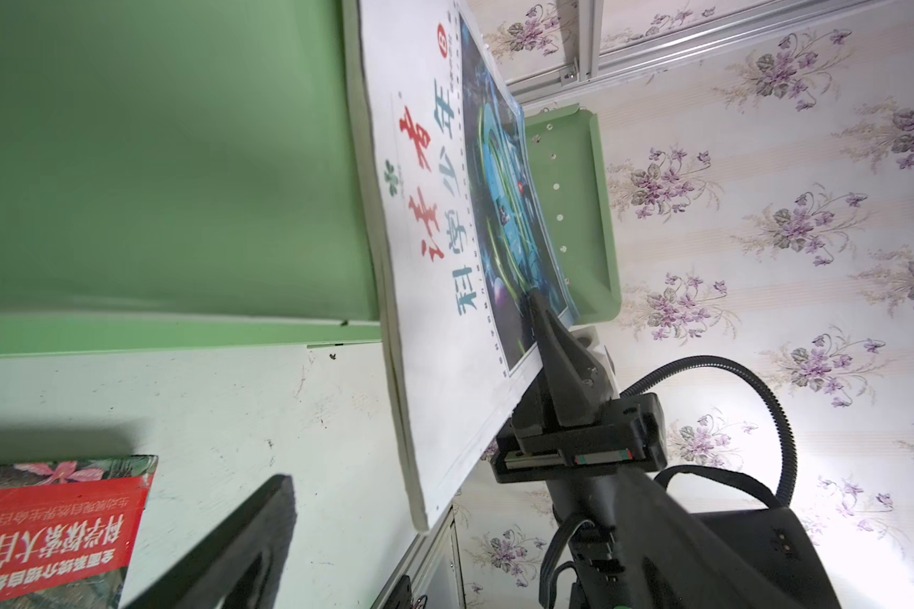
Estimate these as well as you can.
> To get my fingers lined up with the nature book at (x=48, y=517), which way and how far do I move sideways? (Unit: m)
left: 0.236
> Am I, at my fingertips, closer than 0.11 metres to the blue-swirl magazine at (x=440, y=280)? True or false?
True.
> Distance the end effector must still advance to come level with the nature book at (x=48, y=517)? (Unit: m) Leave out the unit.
0.065
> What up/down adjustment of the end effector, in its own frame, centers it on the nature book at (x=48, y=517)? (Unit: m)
down: 0.116
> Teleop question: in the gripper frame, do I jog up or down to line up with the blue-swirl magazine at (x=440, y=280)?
up
